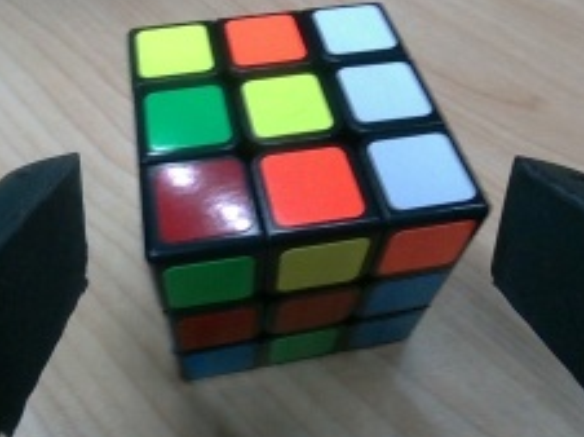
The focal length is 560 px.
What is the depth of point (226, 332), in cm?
10.8
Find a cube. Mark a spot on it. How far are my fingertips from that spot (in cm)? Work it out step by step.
Where the fingertips would meet: at (278, 197), depth: about 11.2 cm
Cube: at (295, 177), depth: about 8.9 cm
Ahead = object depth - fingertip depth = 8.9 - 11.2 = -2.3 cm
Right of the fingertips: about 0.1 cm
Down from the fingertips: about -0.5 cm
Total distance = sqrt(ahead^2 + right^2 + down^2) = sqrt((-2.3)^2 + 0.1^2 + (-0.5)^2) = 2.4 cm
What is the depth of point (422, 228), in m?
0.089
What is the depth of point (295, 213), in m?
0.088
